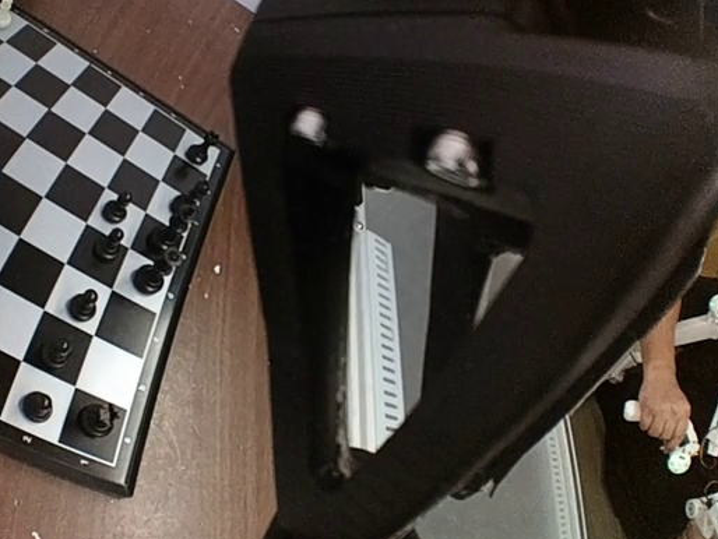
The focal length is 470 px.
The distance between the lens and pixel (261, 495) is 28.0 cm.
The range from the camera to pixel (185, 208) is 30.0 cm.
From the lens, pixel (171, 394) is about 26.6 cm away.
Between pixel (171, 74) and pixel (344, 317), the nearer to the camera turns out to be pixel (344, 317).
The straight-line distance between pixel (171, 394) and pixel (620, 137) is 28.4 cm.
